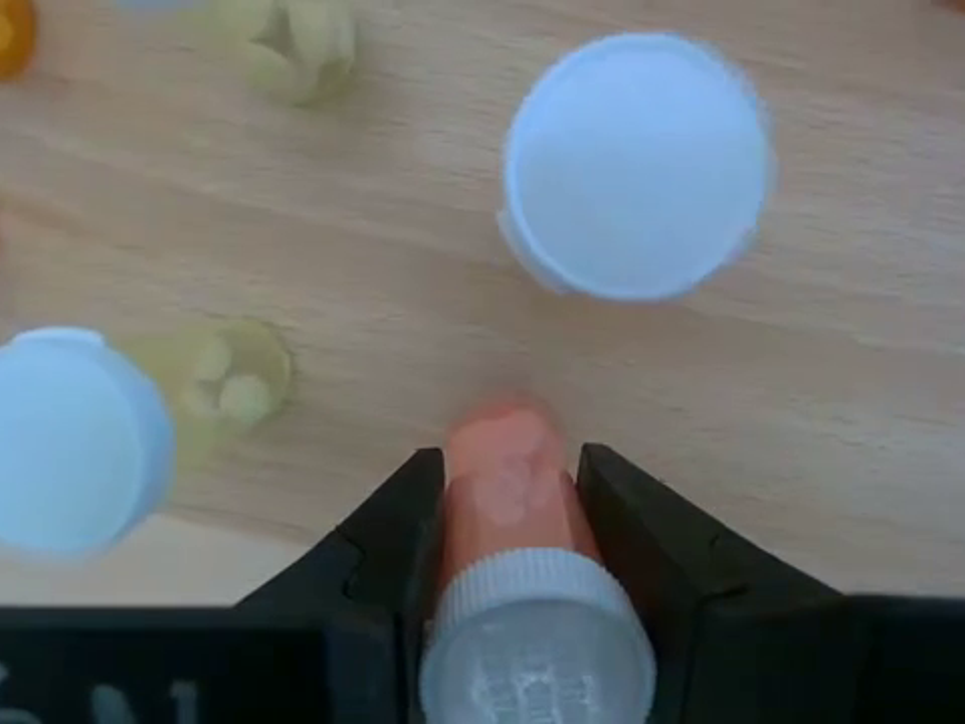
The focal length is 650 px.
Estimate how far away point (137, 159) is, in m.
0.141
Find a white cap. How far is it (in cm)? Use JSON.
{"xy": [539, 656], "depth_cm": 6.8}
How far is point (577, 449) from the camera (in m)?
0.138
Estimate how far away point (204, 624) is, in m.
0.034
